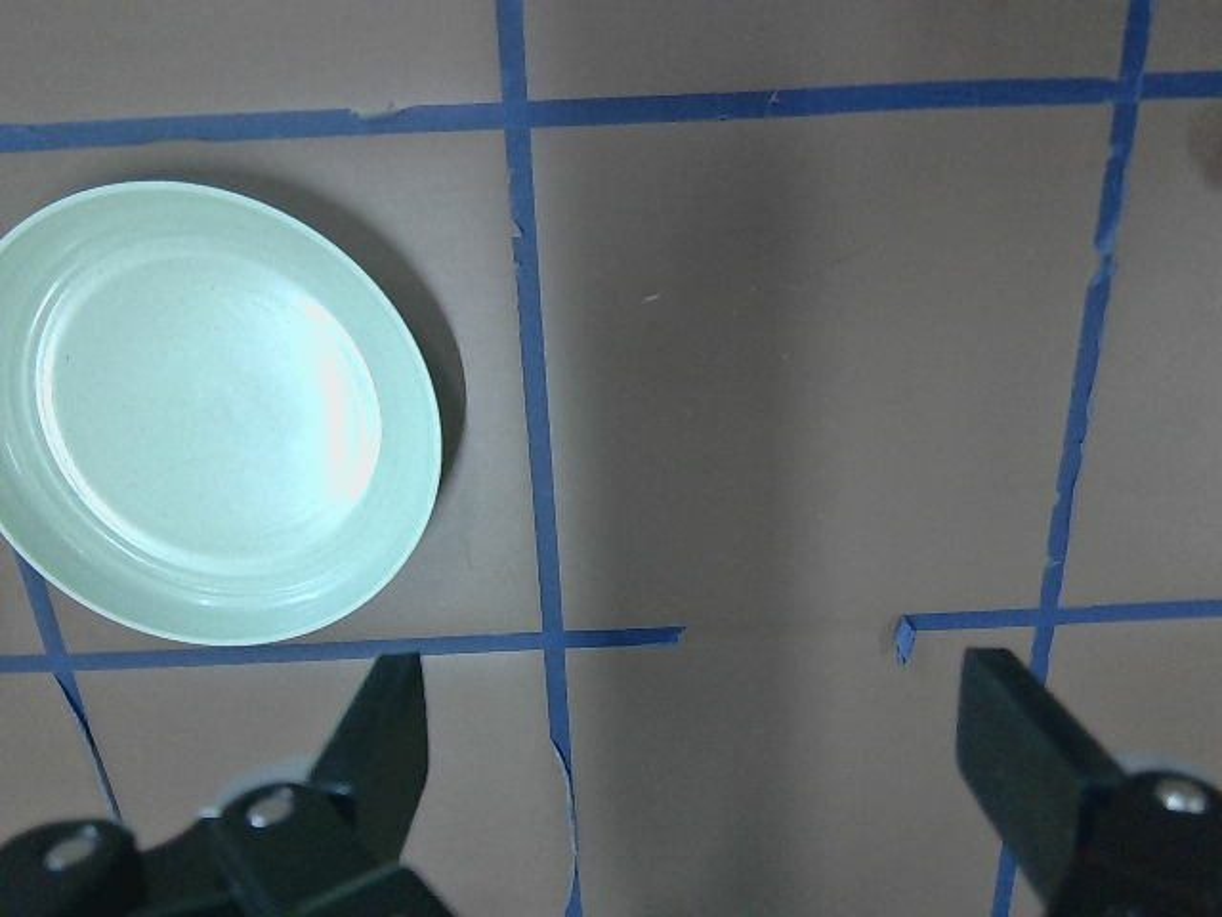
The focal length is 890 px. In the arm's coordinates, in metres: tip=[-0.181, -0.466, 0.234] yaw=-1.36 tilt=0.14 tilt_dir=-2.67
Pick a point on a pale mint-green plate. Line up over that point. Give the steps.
Pale mint-green plate: at (222, 430)
Where the gripper would land: (644, 362)
Gap right in the picture ≈ -0.181 m
Gap up in the picture ≈ -0.024 m
Picture right, in the arm's axes = (cos(yaw), sin(yaw)) = (cos(-1.36), sin(-1.36)) = (0.209, -0.978)
Picture up, in the arm's axes = (-sin(yaw), cos(yaw)) = (0.978, 0.209)
Move = gap right × picture right + gap up × picture up = -0.181 × (0.209, -0.978) + (-0.024) × (0.978, 0.209) = (-0.061, 0.172) m
Target = tip + move = (-0.181, -0.466) + (-0.061, 0.172) = (-0.242, -0.294) m
Distance to move = √((-0.061)² + 0.172²) = 0.182 m
Lined up before the move (within 0.02 m)? 0.182 ≥ 0.02, so no
